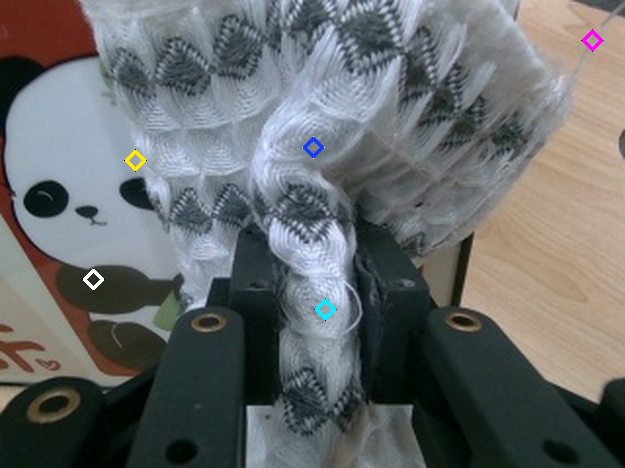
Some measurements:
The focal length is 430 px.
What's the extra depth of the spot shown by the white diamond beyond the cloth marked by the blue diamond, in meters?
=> 0.076 metres
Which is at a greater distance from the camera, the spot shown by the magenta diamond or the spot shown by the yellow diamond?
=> the spot shown by the magenta diamond
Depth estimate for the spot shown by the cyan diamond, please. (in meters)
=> 0.077 metres
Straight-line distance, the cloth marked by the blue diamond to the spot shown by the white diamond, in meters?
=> 0.115 metres
